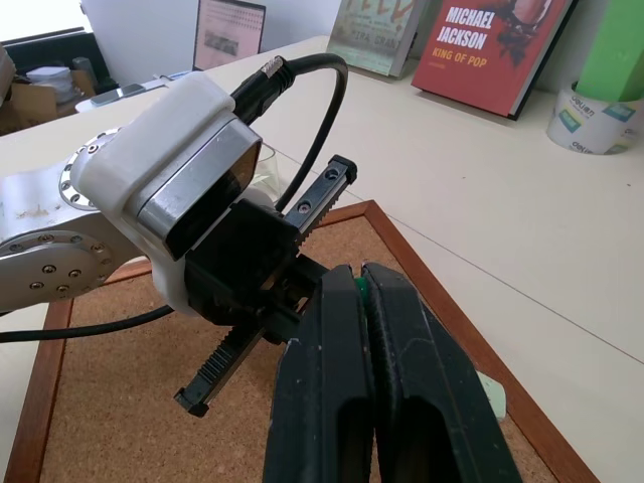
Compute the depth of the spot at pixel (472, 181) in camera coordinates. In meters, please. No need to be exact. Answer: 0.42 meters
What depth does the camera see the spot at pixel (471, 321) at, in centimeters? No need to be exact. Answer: 28 centimeters
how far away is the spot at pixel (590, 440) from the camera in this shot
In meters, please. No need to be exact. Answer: 0.22 meters
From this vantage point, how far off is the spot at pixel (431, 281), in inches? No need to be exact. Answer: 12 inches
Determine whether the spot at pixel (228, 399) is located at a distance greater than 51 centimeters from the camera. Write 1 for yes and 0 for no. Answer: 0
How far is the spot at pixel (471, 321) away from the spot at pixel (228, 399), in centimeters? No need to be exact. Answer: 17 centimeters
